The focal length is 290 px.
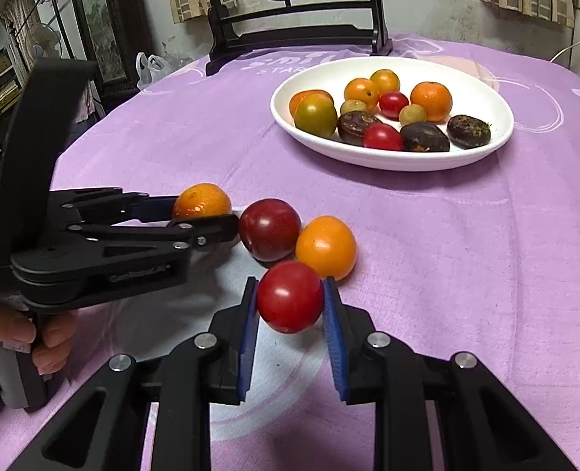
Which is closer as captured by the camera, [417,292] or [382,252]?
[417,292]

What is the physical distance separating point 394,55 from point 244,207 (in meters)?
0.407

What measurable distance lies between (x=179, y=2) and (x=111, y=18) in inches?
22.18

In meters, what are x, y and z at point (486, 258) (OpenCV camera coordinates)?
(0.124, 0.017, 0.153)

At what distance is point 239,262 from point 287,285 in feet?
0.293

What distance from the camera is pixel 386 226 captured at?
187 mm

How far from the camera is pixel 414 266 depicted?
164mm

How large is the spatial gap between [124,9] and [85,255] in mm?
1643

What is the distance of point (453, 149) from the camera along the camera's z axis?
0.220m

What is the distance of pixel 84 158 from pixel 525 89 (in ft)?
2.178

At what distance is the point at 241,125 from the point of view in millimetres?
315

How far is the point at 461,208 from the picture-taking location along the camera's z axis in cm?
18.3

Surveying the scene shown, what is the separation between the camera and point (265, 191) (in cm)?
23.2

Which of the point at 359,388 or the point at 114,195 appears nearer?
the point at 359,388

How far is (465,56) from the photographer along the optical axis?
0.351 metres

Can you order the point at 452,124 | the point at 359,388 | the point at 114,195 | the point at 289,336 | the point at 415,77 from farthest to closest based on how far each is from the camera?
the point at 415,77 > the point at 452,124 > the point at 114,195 > the point at 289,336 > the point at 359,388

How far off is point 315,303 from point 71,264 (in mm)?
97

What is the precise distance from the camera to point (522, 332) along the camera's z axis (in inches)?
4.58

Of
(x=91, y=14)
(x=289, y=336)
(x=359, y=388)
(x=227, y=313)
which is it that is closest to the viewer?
(x=359, y=388)

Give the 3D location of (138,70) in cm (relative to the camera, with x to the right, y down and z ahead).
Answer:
(-70.6, -74.2, 104.4)

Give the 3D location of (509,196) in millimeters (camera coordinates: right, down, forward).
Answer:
(170, -27, 177)

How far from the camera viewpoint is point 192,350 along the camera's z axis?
0.239 ft

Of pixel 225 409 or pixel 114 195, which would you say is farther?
pixel 114 195
